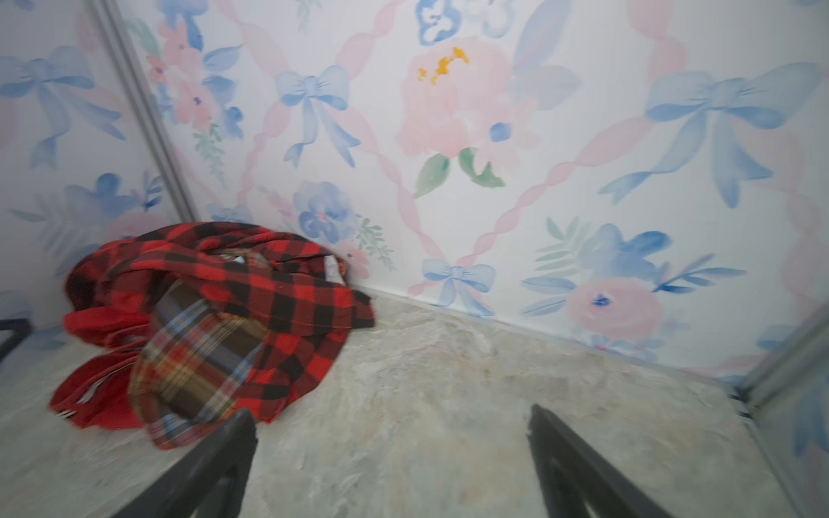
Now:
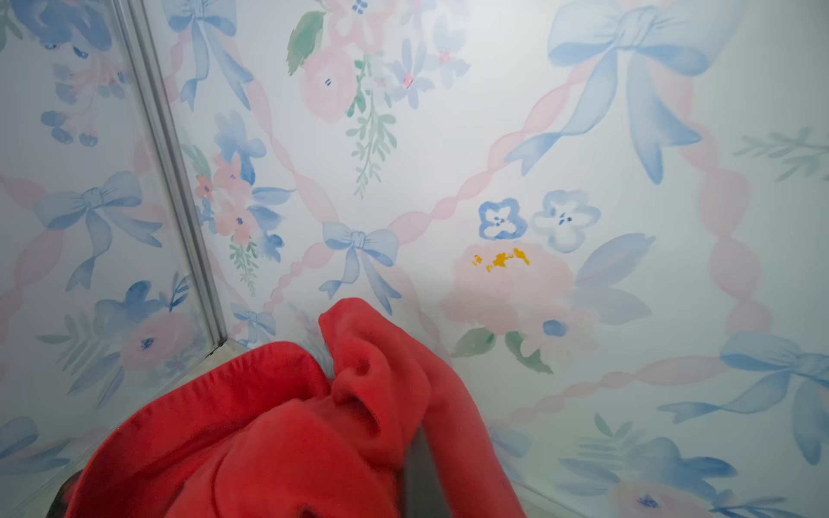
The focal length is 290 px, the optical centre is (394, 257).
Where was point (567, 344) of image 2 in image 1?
[513, 146]
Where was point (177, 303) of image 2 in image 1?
[152, 204]
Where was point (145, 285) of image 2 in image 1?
[115, 179]
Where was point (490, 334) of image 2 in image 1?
[444, 159]
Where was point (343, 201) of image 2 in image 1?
[290, 44]
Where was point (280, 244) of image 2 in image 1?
[239, 116]
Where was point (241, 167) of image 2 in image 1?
[187, 32]
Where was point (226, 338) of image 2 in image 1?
hidden
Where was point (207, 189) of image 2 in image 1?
[160, 71]
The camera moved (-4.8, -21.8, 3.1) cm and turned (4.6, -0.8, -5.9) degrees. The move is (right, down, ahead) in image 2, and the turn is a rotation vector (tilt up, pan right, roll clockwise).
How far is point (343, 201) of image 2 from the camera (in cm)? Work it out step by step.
Same point in image 1: (290, 44)
Lens distortion: small, but non-square pixels can throw off triangulation
Depth by eye ≈ 46.9 cm
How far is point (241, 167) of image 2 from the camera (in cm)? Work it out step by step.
Same point in image 1: (187, 32)
Lens distortion: small, but non-square pixels can throw off triangulation
Depth by eye ≈ 52.0 cm
